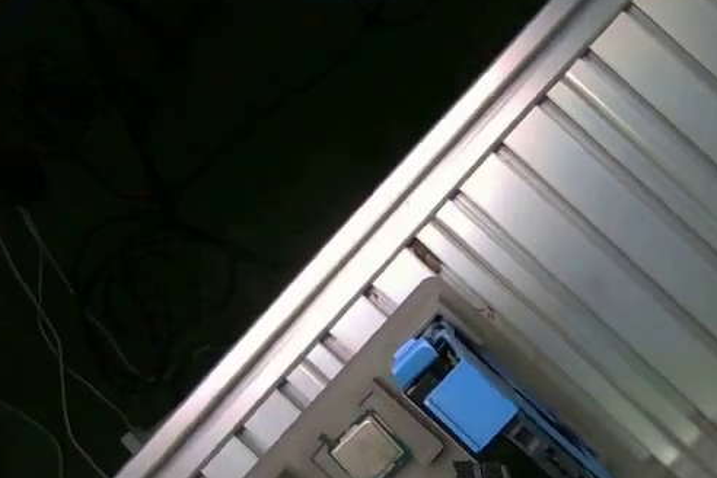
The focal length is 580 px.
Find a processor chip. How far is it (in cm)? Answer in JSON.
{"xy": [366, 452], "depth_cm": 33.4}
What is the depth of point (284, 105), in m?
1.184
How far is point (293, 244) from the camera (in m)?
1.190
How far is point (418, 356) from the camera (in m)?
0.191
